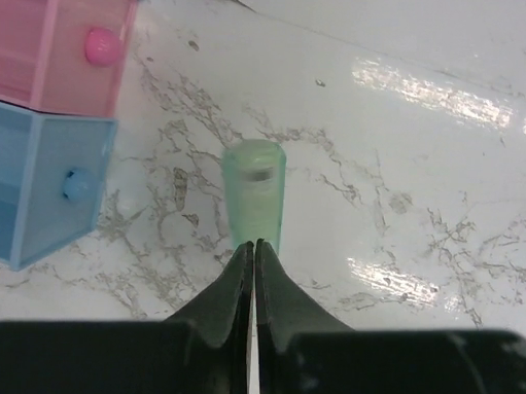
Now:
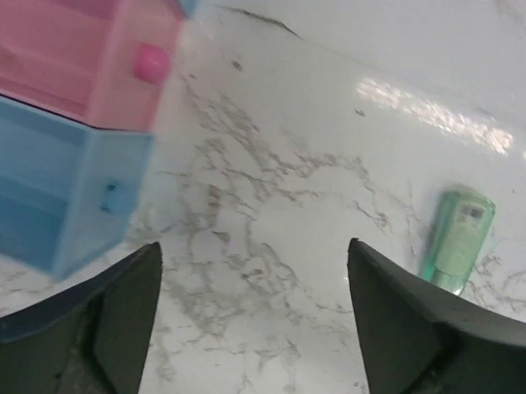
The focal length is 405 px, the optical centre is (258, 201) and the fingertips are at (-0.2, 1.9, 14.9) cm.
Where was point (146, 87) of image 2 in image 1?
[101, 72]
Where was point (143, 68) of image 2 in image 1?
[90, 51]
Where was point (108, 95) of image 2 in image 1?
[54, 79]
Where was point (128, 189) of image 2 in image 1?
[89, 176]
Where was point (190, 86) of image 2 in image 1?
[149, 70]
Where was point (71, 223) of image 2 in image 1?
[24, 211]
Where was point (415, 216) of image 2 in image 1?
[384, 186]
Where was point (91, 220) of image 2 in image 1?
[49, 208]
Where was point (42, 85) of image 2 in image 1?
out of view
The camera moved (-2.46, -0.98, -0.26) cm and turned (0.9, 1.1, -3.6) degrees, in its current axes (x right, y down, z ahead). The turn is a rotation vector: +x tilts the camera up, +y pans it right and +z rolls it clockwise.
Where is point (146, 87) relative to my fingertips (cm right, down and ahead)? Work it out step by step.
Same point in image 1: (101, 72)
Lens distortion: small
Corrected for the turn = (101, 72) rotated by (-0.9, -1.1, 3.6) degrees = (101, 68)
Disparity in x = 101 − 146 = -45 px
Pixels from centre = 101 − 258 = -157 px
Depth = (focal length × move right − pixels from centre × move ahead) / disparity = (405 × (-2.46) − (-157) × (-0.26)) / (-45) = (-996.3 − 40.82) / (-45) = -1037.12 / (-45) = 23.0 cm
Right of the camera = (x − centre x) × depth / focal length = (146 − 258) × 23.0 / 405 = -6.4 cm
Down from the camera = (y − centre y) × depth / focal length = (87 − 201) × 23.0 / 405 = -6.5 cm
From the fingertips = (right, down, depth) − fingertips = (-6.4, -6.5, 23.0) − (-0.2, 1.9, 14.9) = (-6.2, -8.4, 8.1) cm
Between the fingers? no
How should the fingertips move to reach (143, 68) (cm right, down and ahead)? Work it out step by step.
Same point in image 1: (90, 51)
Lens distortion: small
Corrected for the turn = (90, 51) rotated by (-0.9, -1.1, 3.6) degrees = (91, 47)
Disparity in x = 91 − 143 = -52 px
Pixels from centre = 91 − 258 = -167 px
Depth = (focal length × move right − pixels from centre × move ahead) / disparity = (405 × (-2.46) − (-167) × (-0.26)) / (-52) = (-996.3 − 43.42) / (-52) = -1039.72 / (-52) = 20.0 cm
Right of the camera = (x − centre x) × depth / focal length = (143 − 258) × 20.0 / 405 = -5.7 cm
Down from the camera = (y − centre y) × depth / focal length = (68 − 201) × 20.0 / 405 = -6.6 cm
From the fingertips = (right, down, depth) − fingertips = (-5.7, -6.6, 20.0) − (-0.2, 1.9, 14.9) = (-5.5, -8.5, 5.1) cm
Between the fingers? no
